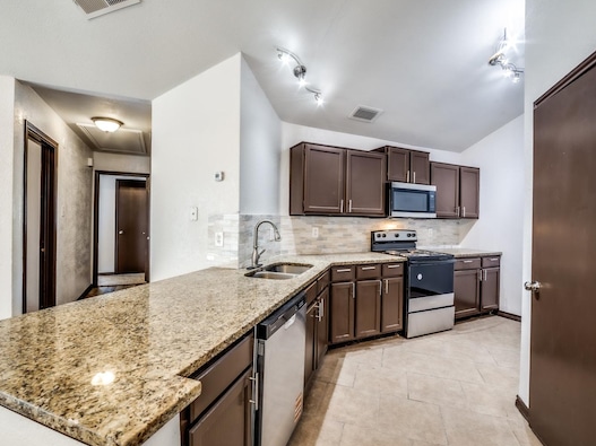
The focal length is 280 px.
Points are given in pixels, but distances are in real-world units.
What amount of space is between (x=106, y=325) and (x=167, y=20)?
6.16ft

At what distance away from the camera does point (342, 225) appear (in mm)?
3600

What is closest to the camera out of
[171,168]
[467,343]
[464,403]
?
[464,403]

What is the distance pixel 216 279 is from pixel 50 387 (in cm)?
121

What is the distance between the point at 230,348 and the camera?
1016 millimetres

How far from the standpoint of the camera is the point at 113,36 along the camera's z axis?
1840 millimetres

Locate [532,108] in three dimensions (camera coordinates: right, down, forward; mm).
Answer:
(1553, -760, 1891)

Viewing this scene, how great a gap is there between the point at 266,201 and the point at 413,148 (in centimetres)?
268

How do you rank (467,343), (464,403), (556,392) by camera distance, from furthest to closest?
1. (467,343)
2. (464,403)
3. (556,392)

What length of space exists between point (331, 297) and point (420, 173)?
2095 millimetres

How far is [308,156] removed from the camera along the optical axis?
9.93ft

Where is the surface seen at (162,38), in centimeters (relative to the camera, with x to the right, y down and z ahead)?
(-95, -129, 191)

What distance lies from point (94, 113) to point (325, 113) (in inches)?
104

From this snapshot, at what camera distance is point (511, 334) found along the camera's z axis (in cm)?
334

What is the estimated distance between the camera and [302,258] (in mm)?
3050

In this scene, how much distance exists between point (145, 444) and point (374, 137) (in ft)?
13.0

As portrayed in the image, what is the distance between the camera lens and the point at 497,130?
4106 mm

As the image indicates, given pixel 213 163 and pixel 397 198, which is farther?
pixel 397 198

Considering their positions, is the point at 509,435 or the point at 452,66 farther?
the point at 452,66

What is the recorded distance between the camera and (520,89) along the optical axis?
10.6 feet

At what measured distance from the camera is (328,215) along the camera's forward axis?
320 cm

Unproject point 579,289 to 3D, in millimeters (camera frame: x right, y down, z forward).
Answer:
(1374, 326, 1401)

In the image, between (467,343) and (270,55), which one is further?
(467,343)
